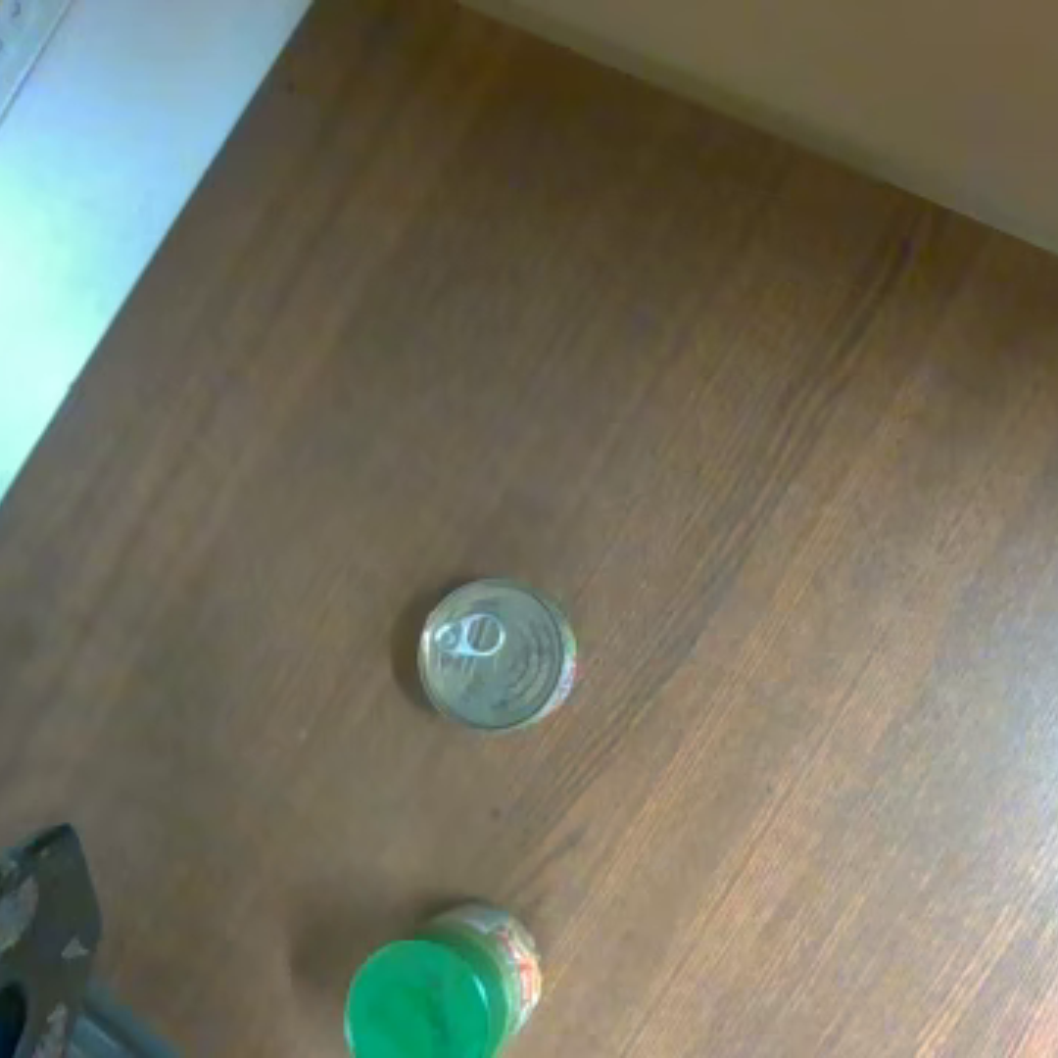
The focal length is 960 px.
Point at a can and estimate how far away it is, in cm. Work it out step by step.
Pixel: (495, 636)
Edges: (418, 655), (574, 655)
Apparent size = 574 - 418 = 156 px
True size ≈ 7.9 cm
Depth = focal length × true size / apparent size = 960 × 7.9 / 156 = 48.6 cm
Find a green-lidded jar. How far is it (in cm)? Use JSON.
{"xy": [448, 985], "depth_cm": 39.9}
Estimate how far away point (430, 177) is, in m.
0.570
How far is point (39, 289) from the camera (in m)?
0.549
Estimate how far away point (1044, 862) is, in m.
0.434
